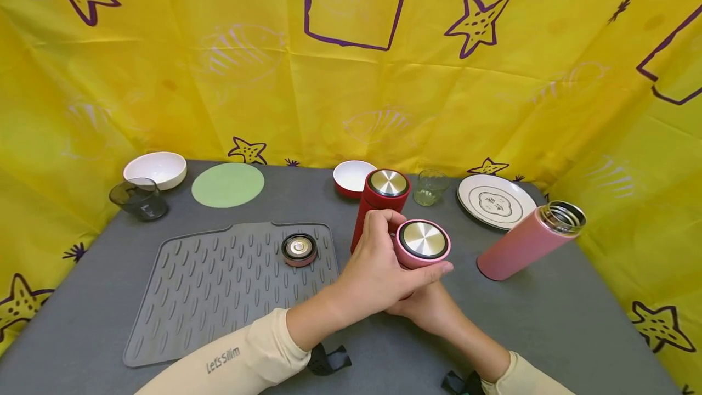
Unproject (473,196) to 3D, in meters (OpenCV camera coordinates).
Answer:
(0.306, -0.001, 0.656)

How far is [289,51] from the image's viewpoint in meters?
0.453

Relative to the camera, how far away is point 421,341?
0.425 metres

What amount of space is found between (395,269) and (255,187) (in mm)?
452

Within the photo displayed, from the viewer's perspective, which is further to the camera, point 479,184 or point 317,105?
point 479,184

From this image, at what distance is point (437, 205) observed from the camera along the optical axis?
2.072 feet

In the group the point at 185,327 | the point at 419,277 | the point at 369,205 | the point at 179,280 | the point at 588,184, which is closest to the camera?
the point at 419,277

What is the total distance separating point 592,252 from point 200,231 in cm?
86.7

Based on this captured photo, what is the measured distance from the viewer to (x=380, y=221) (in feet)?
0.964

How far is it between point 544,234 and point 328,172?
476 mm

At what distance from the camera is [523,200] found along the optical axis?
26.15 inches

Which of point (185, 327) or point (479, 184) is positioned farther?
point (479, 184)

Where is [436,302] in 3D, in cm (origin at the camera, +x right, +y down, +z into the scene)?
(11.6, 16.9, 36.6)

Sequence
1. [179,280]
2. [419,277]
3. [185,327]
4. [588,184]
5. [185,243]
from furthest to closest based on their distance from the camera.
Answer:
[588,184] > [185,243] > [179,280] > [185,327] > [419,277]

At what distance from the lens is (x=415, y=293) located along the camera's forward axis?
0.388 m

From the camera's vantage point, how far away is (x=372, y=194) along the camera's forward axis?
0.346 metres

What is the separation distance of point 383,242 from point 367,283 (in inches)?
2.01

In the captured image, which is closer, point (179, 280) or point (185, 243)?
point (179, 280)

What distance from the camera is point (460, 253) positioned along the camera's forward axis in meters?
0.536

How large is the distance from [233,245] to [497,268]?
0.513 meters

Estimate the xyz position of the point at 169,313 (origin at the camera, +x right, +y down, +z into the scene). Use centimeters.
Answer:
(-29.2, 20.4, 40.0)

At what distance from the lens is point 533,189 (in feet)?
2.314

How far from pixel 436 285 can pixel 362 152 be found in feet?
1.236
